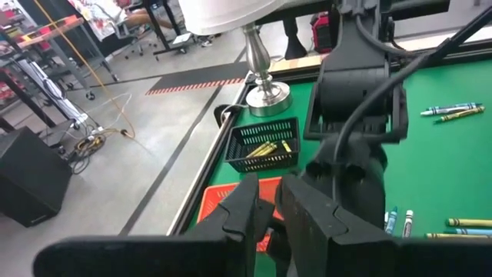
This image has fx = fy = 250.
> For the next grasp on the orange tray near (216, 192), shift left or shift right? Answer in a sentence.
I'd say left.
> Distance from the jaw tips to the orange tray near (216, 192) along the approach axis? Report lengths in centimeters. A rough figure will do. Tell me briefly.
Something like 30 cm.
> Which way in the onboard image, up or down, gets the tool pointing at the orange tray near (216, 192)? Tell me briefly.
Down, as the camera sees it.
